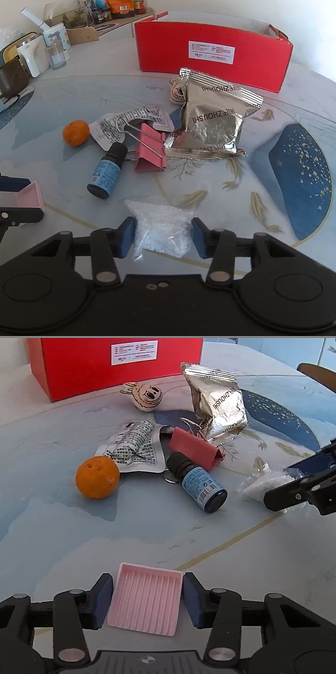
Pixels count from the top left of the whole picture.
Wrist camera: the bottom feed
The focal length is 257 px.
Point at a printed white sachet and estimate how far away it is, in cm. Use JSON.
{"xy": [135, 450], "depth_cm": 23.7}
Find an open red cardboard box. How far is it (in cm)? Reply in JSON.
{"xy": [116, 366], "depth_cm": 33.9}
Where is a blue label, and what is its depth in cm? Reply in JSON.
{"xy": [198, 484], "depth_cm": 20.0}
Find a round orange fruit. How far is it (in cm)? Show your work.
Position in the image: (98, 477)
Endpoints: (82, 493), (113, 461)
Span in pixels = √((113 − 82)² + (493 − 461)²) = 45 px
Real span ≈ 3.6 cm
Depth = focal length × real span ÷ span in pixels = 257 × 3.6 ÷ 45 = 20.6 cm
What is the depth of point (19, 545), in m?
0.185
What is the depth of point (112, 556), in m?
0.182
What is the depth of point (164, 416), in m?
0.309
